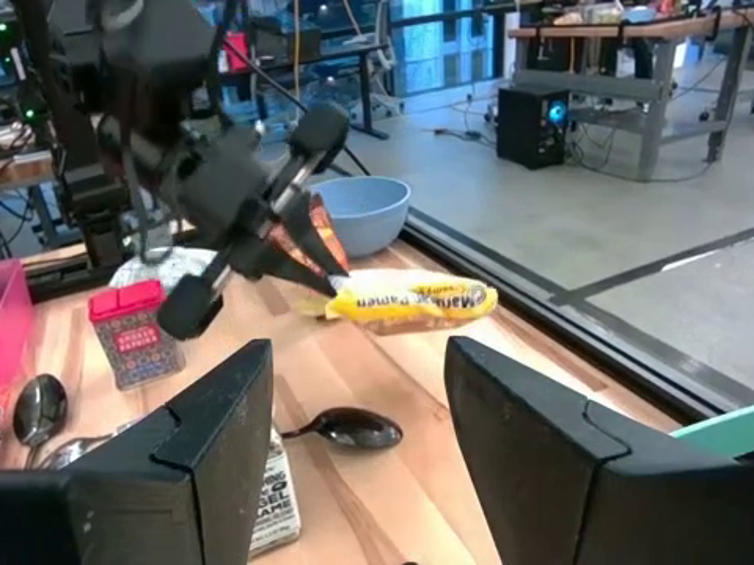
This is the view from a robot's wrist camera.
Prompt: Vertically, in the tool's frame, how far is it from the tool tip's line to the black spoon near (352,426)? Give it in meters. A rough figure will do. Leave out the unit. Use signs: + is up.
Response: -0.18

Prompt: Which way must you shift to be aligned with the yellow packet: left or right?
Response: right

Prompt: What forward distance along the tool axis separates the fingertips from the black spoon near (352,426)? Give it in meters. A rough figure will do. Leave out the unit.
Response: 0.21

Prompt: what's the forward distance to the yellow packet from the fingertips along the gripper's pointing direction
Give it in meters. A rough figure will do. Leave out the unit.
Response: 0.21

